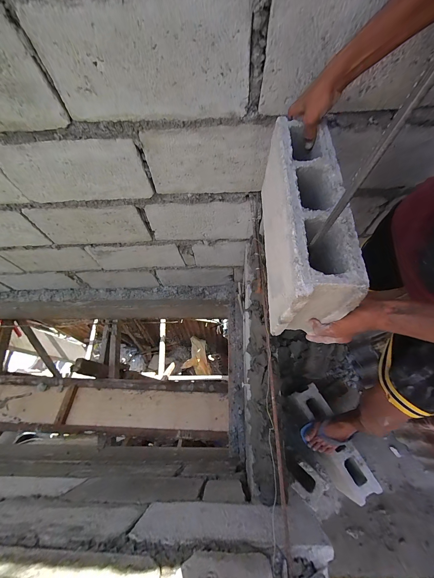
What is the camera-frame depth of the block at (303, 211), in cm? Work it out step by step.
Edges: (285, 117), (302, 330)
Actual size across the line of sight: about 40.1 cm
Size in pixels = sqrt((302 - 285)^2 + (330 - 117)^2) = 214 px
Focal length: about 240 px
Depth = focal length * actual size / size in pixels = 240 * 40.1 / 214 = 45.0 cm
